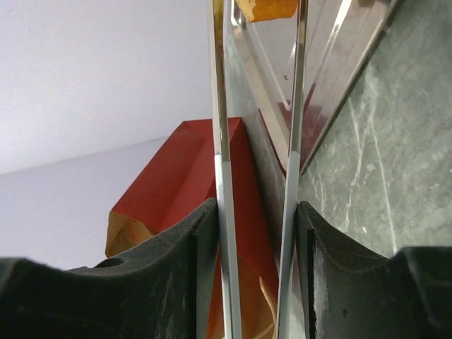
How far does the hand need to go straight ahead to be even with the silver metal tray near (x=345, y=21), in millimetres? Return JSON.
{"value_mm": 105}
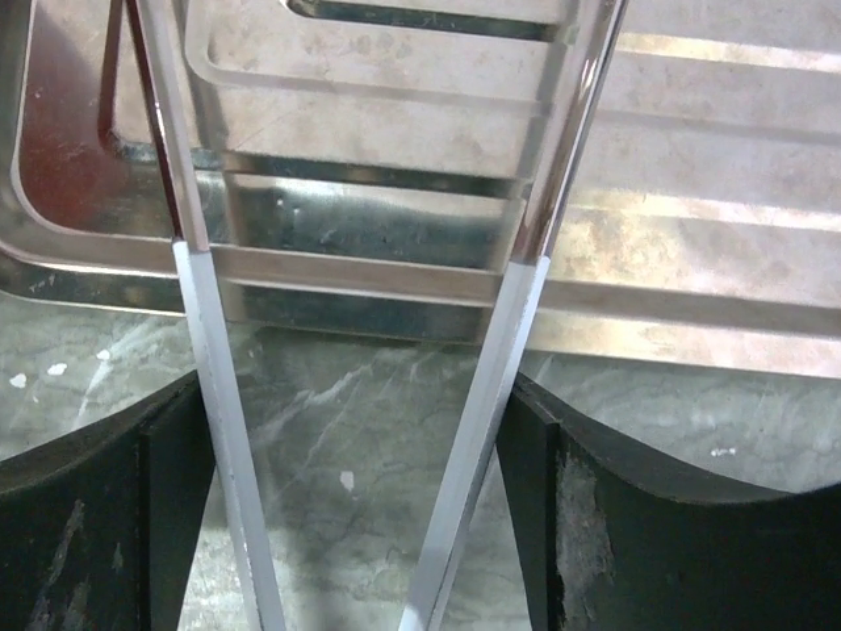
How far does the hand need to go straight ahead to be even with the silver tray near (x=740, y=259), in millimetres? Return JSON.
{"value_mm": 30}
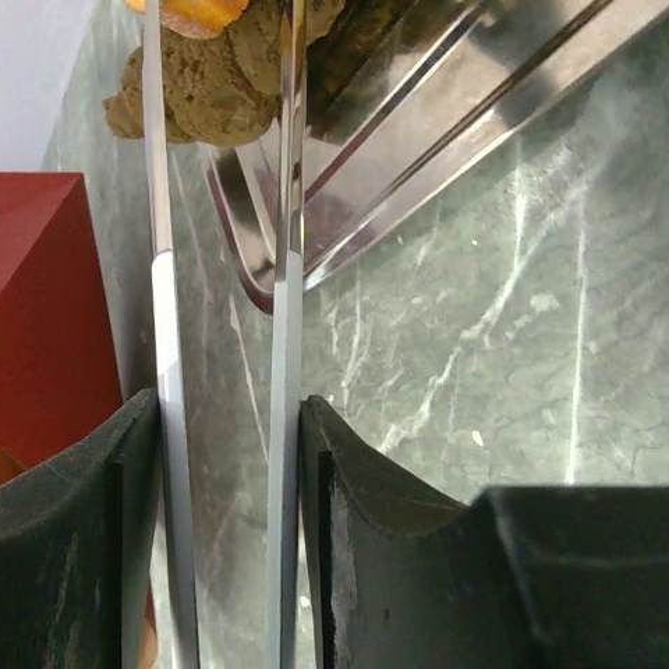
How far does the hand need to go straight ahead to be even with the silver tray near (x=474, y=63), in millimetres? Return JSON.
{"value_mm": 95}
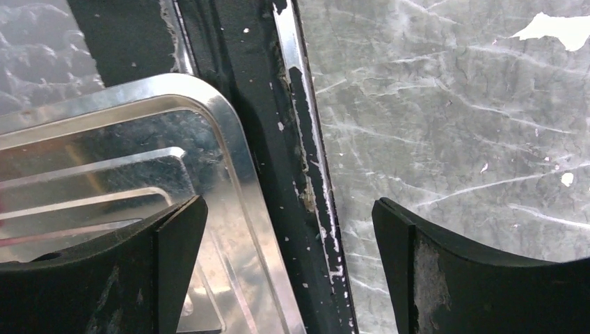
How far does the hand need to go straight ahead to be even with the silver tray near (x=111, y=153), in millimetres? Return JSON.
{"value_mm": 45}
